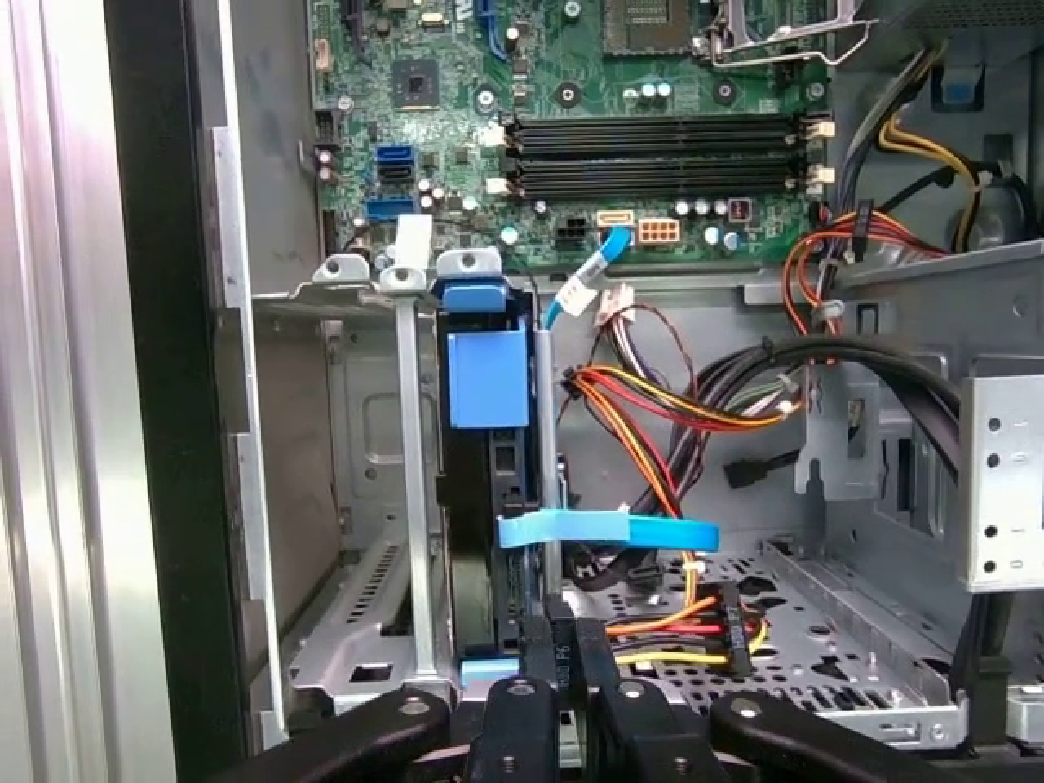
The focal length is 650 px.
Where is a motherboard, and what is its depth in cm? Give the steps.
Pixel: (539, 123)
Opposite edges: (318, 135), (827, 135)
Apparent size = 827 - 318 = 509 px
Actual size ~ 23.3 cm
Distance from the camera = focal length * actual size / apparent size = 650 * 23.3 / 509 = 29.8 cm
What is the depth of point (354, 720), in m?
0.10
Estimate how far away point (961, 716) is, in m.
0.18
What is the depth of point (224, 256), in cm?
16.0
